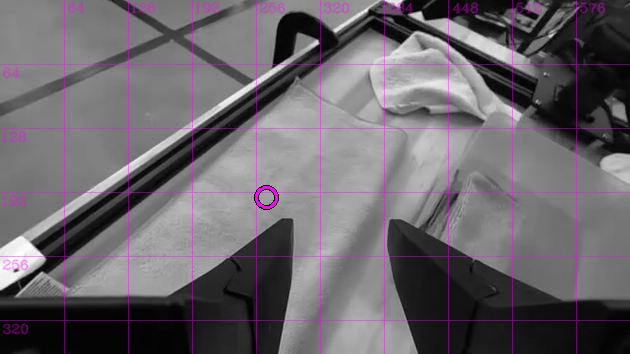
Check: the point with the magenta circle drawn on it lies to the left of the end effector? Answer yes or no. yes
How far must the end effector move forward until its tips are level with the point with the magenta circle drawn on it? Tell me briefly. 7.9 inches ahead.
